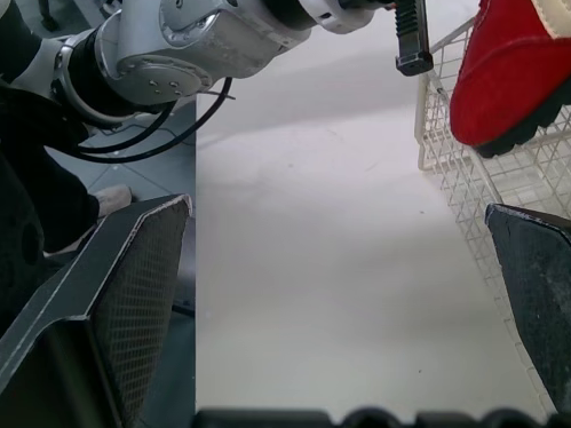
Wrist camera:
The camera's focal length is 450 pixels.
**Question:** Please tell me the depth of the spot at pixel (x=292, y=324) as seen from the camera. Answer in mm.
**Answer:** 282 millimetres

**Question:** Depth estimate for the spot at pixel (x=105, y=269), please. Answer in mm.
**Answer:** 67 millimetres

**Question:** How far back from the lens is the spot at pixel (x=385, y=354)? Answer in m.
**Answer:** 0.258 metres

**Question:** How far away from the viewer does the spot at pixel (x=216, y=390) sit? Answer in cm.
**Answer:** 27.5 centimetres

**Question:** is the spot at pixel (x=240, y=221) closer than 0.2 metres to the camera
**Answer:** No

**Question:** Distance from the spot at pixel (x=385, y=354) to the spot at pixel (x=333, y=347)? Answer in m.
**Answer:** 0.030 metres

